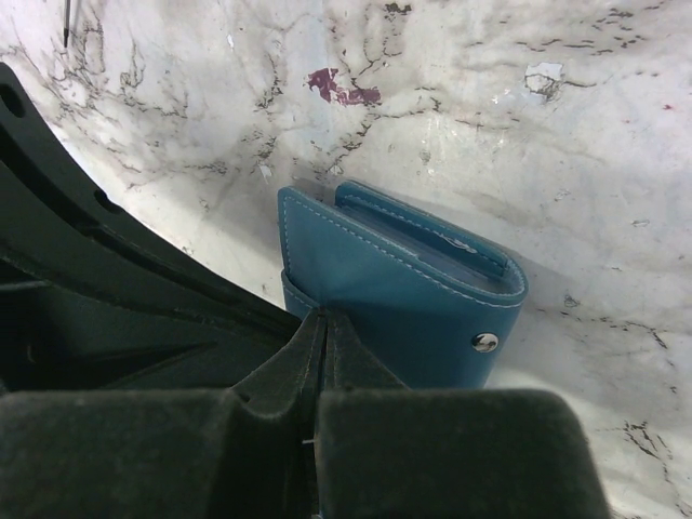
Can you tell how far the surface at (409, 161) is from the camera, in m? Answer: Roughly 0.120 m from the viewpoint.
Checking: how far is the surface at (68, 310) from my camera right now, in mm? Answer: The camera is 109 mm from the surface at (68, 310).
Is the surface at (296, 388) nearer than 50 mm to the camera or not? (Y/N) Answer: N
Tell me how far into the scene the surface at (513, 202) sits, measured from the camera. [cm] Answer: Roughly 10.7 cm from the viewpoint.
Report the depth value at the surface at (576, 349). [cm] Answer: 11.7 cm, roughly.
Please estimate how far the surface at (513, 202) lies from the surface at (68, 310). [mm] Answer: That's roughly 118 mm.
